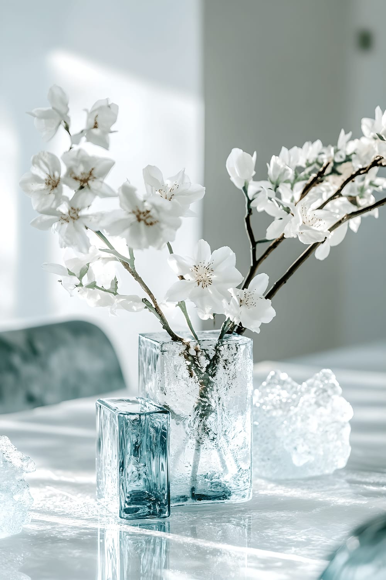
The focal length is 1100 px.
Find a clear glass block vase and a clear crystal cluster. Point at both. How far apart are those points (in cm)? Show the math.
Clear glass block vase: at (203, 412), depth ≈ 93.3 cm
Clear crystal cluster: at (300, 427), depth ≈ 105.3 cm
Difference across the image ≈ 9.7 cm
Depth difference = 105.3 − 93.3 = 12.0 cm
Distance = √(difference across the image² + depth difference²) = √(9.7² + 12.0²) = 15.4 cm
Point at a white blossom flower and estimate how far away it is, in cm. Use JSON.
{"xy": [204, 278], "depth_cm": 89.3}
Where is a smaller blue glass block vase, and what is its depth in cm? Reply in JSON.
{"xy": [133, 458], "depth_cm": 90.7}
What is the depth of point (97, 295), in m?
0.936
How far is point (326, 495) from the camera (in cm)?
100.1
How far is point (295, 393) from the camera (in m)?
1.088
